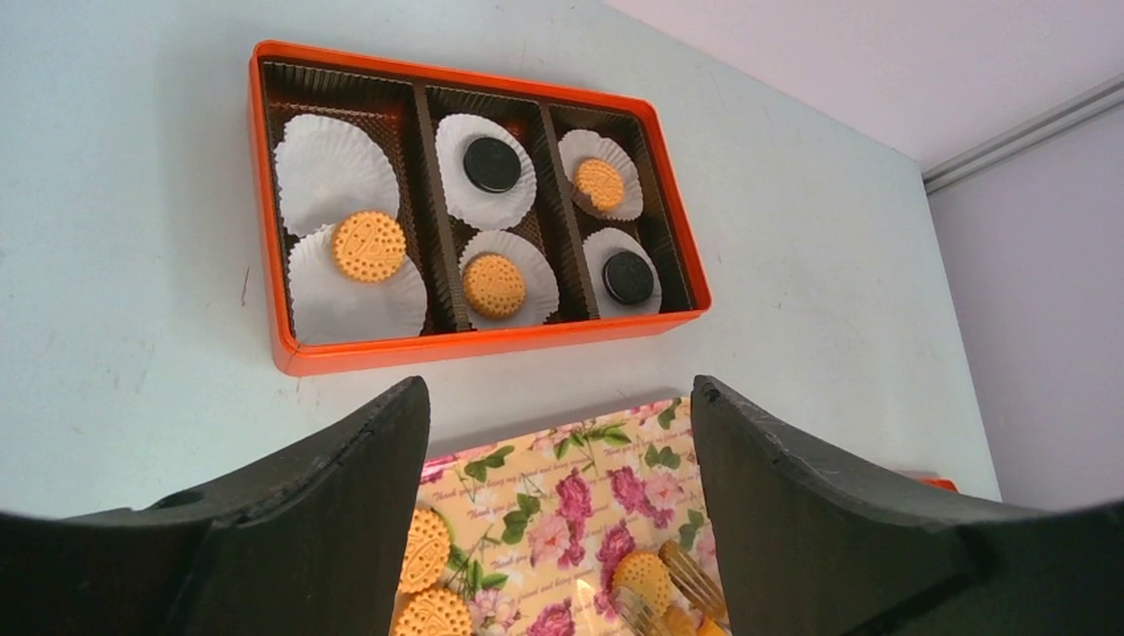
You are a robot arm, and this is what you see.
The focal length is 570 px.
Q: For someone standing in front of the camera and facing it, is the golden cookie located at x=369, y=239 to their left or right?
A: Right
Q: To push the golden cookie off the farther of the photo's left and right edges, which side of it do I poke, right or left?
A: Left
